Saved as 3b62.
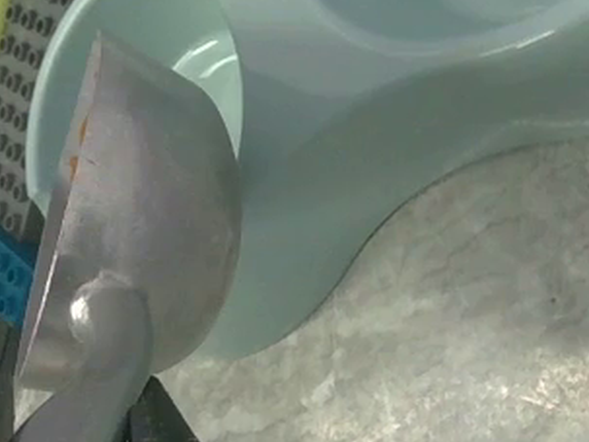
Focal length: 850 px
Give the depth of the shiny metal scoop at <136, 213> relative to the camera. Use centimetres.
16.3
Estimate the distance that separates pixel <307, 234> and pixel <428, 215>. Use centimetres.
3.9
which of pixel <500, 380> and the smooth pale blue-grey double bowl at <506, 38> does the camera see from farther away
pixel <500, 380>
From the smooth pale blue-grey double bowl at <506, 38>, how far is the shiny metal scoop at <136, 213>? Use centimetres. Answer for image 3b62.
10.4
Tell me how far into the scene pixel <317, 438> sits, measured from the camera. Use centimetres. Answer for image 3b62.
30.6
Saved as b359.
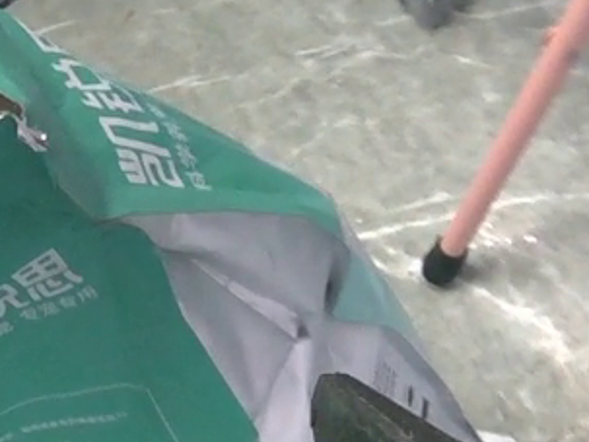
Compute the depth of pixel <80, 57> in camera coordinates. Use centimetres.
66.8
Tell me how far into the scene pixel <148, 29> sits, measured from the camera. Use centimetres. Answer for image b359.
65.4
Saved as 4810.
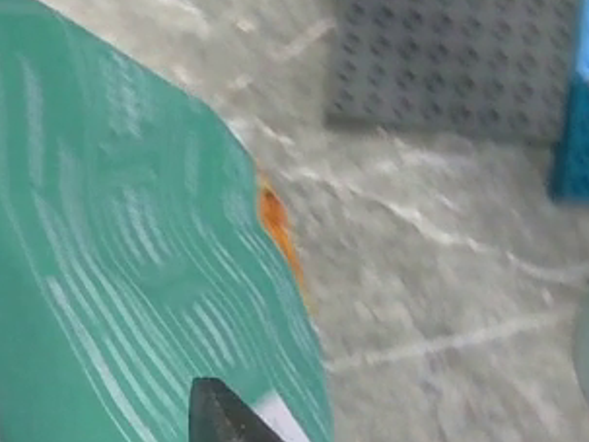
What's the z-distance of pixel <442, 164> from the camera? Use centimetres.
51.5
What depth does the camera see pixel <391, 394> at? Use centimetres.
50.2
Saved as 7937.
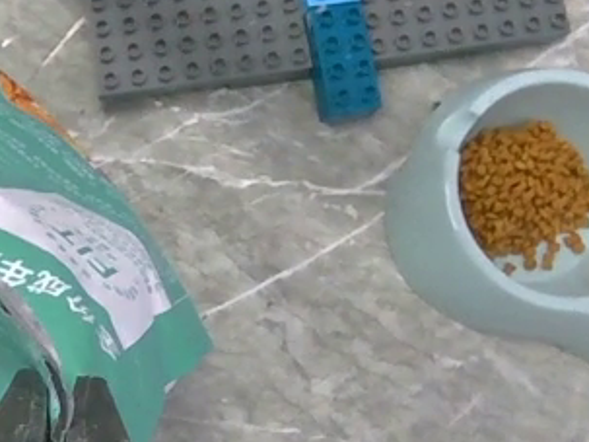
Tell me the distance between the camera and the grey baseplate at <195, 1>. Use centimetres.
50.8
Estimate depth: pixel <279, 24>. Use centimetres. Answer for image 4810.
50.2
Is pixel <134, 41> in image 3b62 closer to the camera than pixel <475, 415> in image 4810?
yes
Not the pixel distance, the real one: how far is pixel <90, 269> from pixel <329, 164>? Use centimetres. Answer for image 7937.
35.3
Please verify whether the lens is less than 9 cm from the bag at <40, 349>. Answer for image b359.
no
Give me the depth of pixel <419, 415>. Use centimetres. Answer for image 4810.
50.5
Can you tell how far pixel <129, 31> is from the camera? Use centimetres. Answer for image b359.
66.0
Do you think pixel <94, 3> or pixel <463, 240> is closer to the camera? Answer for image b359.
pixel <463, 240>
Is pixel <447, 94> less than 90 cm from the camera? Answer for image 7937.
yes
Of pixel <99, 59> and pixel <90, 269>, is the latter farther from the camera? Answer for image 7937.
no
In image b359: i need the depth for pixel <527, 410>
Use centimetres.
45.3
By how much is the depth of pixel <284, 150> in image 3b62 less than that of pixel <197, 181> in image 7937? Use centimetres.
25.2
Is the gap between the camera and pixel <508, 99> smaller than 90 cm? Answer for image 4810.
yes
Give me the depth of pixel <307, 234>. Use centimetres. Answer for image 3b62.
28.0
